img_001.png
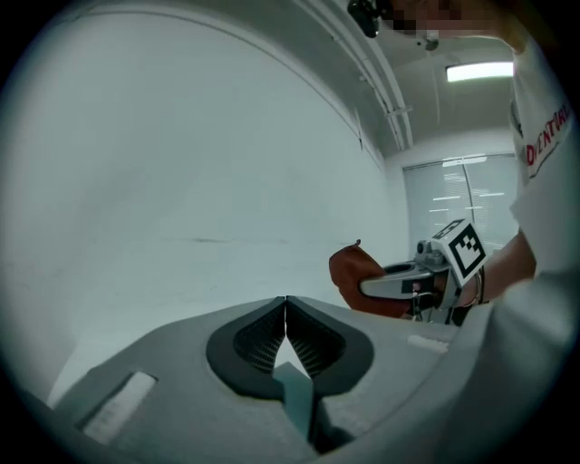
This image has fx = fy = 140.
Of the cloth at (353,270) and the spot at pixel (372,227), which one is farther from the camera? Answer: the spot at pixel (372,227)
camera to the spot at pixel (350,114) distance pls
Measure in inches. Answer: 46.7 inches
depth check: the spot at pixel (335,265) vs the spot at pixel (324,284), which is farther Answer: the spot at pixel (324,284)
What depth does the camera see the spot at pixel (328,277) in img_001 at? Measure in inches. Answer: 27.5 inches
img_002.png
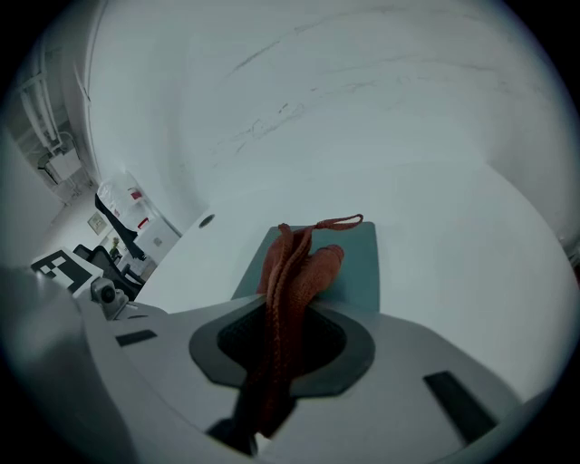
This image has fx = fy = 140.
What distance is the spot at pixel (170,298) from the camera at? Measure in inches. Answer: 8.2 inches
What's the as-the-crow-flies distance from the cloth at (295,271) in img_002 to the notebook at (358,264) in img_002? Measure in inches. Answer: 2.6 inches
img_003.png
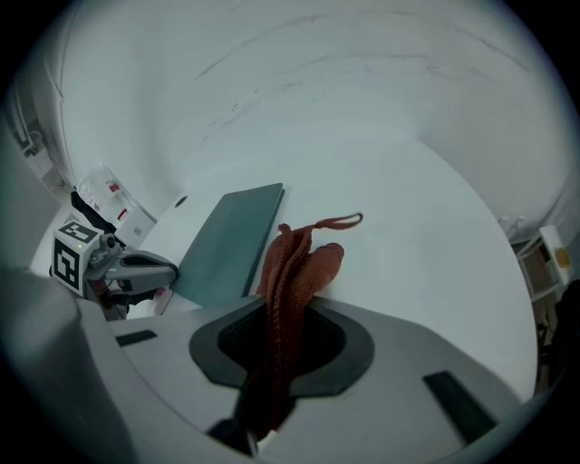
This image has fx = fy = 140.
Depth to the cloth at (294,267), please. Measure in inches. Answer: 3.8 inches
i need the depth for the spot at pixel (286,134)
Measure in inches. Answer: 12.7 inches
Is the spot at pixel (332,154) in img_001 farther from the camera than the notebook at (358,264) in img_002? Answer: yep
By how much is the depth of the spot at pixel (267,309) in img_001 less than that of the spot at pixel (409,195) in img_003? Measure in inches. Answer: 2.5 inches
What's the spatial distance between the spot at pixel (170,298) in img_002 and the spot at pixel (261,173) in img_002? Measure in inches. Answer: 14.5 inches
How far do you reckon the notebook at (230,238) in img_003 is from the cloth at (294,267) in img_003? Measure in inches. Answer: 5.0 inches
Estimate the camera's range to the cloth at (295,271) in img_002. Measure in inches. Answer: 3.8 inches
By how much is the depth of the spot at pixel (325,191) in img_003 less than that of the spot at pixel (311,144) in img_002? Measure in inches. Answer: 2.5 inches
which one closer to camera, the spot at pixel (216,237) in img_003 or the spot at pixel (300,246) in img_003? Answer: the spot at pixel (300,246) in img_003
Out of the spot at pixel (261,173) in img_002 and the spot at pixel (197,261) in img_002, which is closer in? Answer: the spot at pixel (197,261) in img_002
